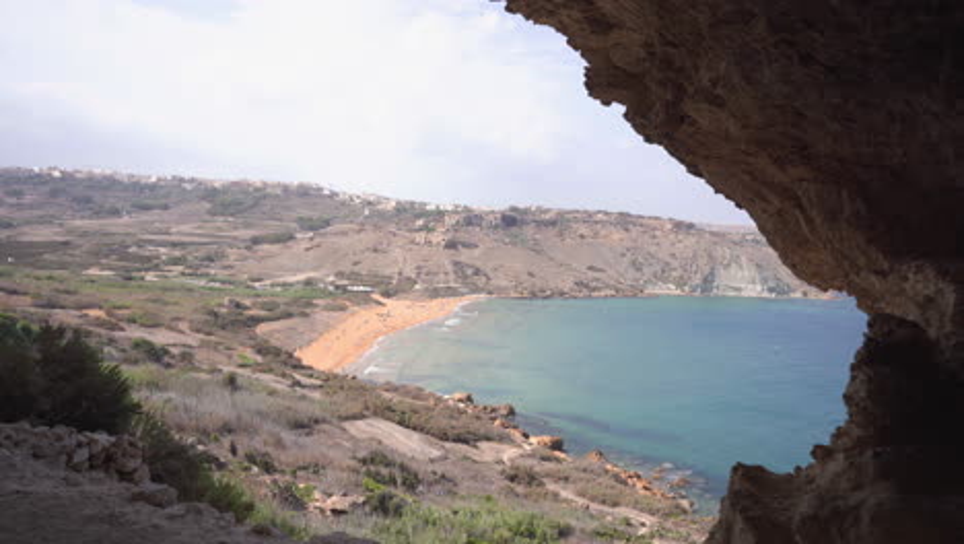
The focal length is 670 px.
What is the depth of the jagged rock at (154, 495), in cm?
546.1
